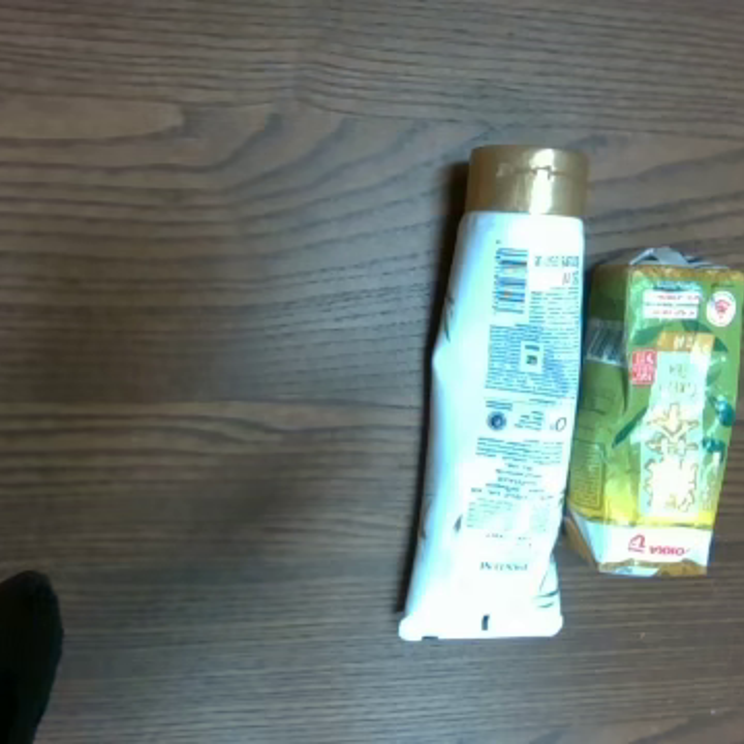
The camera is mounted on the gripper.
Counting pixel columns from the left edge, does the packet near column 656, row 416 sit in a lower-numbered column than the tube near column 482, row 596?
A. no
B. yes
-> A
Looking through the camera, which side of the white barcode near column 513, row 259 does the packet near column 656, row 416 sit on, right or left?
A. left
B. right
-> B
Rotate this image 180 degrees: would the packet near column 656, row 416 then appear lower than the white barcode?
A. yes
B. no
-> B
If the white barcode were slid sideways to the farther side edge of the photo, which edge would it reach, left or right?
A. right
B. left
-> B
